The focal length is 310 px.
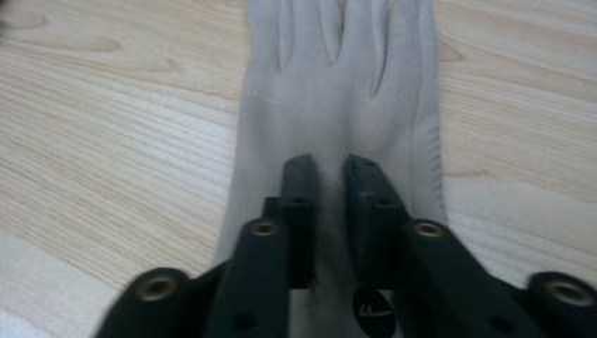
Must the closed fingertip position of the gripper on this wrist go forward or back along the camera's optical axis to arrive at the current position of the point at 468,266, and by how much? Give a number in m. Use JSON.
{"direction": "back", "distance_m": 0.054}

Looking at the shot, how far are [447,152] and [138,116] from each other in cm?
13.1

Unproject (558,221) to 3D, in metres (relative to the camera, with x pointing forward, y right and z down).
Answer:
(0.112, 0.096, 0.020)

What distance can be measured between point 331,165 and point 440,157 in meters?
0.04

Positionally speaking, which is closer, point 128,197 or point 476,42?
point 128,197

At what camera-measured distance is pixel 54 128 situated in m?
0.13

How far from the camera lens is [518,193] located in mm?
117

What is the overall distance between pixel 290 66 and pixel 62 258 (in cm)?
11.7

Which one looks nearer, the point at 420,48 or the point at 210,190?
the point at 210,190

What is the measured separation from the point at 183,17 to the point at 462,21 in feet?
0.50

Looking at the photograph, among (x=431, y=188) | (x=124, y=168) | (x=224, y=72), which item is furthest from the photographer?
(x=224, y=72)

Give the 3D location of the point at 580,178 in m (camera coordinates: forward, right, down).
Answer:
(0.121, 0.112, 0.004)

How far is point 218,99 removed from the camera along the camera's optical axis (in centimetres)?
14.0

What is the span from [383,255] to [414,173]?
0.04 meters

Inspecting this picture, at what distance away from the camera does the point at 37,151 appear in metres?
0.13

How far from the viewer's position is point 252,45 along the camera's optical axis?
0.15 meters

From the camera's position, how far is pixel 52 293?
0.10 m

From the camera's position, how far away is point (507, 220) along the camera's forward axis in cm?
11.2

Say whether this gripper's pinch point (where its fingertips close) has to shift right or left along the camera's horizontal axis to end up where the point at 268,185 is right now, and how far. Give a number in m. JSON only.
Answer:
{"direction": "left", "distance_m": 0.019}

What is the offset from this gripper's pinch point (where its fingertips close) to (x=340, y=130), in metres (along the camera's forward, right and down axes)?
(0.005, 0.007, -0.021)

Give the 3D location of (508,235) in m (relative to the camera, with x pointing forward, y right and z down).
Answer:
(0.110, 0.076, 0.024)

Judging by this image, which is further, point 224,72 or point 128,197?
point 224,72

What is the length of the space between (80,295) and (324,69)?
0.12m

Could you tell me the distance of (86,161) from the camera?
125mm

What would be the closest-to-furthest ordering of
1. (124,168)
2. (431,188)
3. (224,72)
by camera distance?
1. (431,188)
2. (124,168)
3. (224,72)

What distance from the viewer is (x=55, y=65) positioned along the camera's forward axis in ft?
0.50

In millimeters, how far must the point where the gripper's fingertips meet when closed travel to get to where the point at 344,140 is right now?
20
